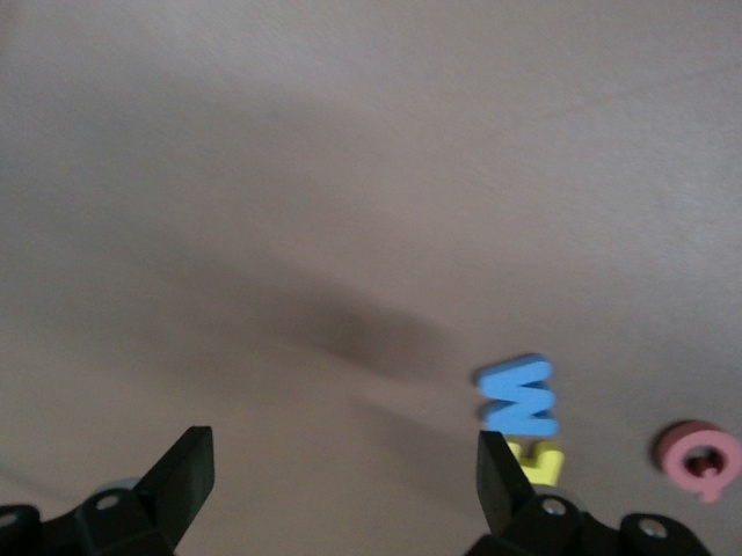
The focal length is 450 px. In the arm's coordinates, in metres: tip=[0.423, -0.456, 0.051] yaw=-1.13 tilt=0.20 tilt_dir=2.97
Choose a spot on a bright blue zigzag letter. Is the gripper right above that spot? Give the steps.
Bright blue zigzag letter: at (514, 382)
Spot straight below the gripper: (368, 378)
Gap right in the image ≈ 0.069 m
Gap up in the image ≈ 0.003 m
Image right, in the arm's axes = (cos(yaw), sin(yaw)) = (cos(-1.13), sin(-1.13)) = (0.427, -0.904)
Image up, in the arm's axes = (-sin(yaw), cos(yaw)) = (0.904, 0.427)
Move = gap right × image right + gap up × image up = 0.069 × (0.427, -0.904) + 0.003 × (0.904, 0.427) = (0.032, -0.061) m
Goal = tip + move = (0.423, -0.456) + (0.032, -0.061) = (0.455, -0.517) m
Length of the move = √(0.032² + (-0.061)²) = 0.069 m
Lined up (within 0.02 m)? 0.069 ≥ 0.02, so no
